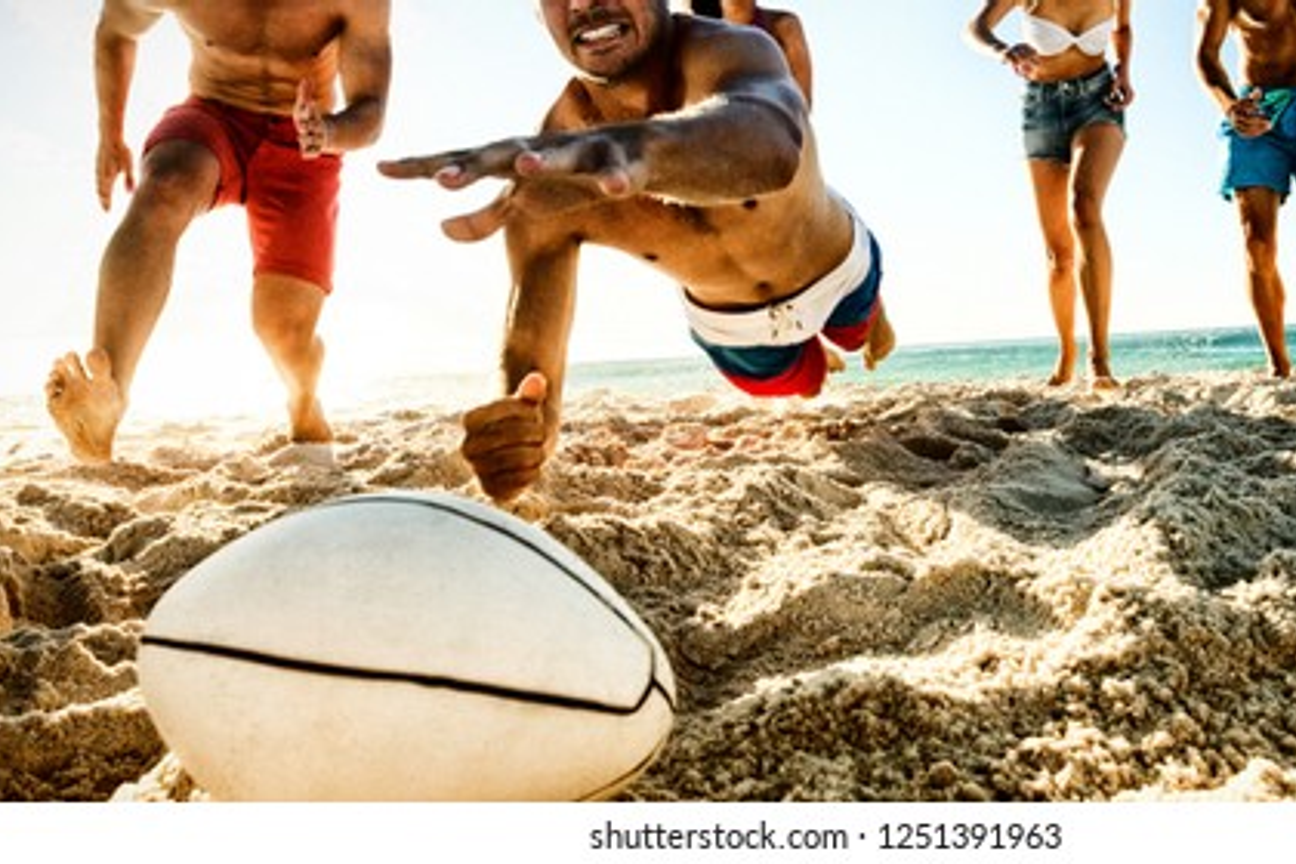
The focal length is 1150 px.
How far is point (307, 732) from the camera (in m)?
0.549
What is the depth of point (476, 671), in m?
0.564
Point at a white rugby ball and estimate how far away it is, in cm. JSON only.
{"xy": [402, 661], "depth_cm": 55.6}
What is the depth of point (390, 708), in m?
0.552
